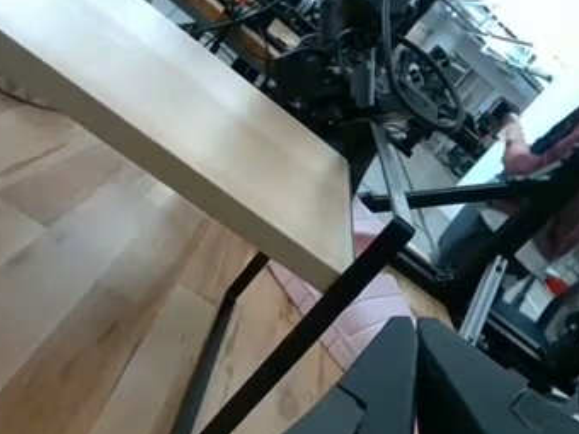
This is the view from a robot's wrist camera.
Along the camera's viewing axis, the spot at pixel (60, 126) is 20.0 in out.
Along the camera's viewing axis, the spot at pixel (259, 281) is 20.0 in out.
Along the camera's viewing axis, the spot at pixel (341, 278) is 8.9 in out.
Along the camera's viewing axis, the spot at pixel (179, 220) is 20.1 in out.
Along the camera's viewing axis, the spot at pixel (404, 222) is 8.6 in out.
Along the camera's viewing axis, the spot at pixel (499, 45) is 133.3 in out.
